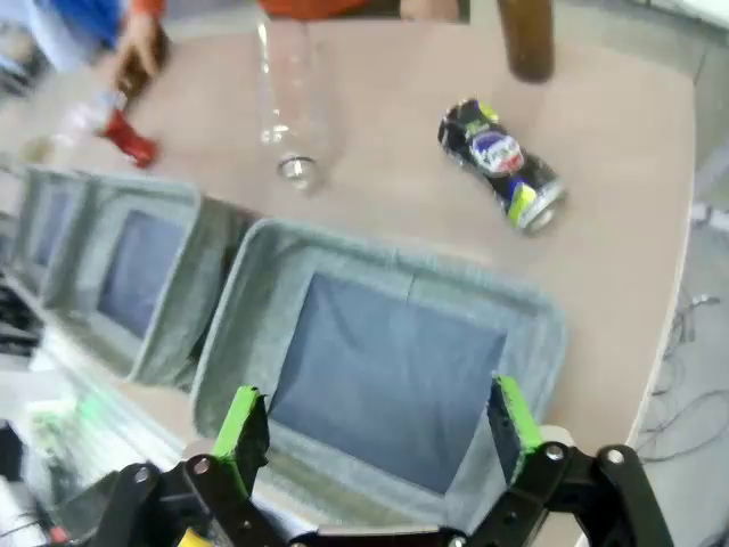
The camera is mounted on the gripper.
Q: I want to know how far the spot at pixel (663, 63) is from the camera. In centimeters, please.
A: 107.0 cm
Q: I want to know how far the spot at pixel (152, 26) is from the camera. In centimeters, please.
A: 58.9 cm
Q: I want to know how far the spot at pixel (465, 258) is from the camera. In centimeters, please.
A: 38.5 cm
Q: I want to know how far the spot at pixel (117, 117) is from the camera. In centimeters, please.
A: 49.5 cm
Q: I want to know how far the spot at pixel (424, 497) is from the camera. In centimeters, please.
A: 34.6 cm
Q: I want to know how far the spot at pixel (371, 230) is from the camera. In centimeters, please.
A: 42.4 cm
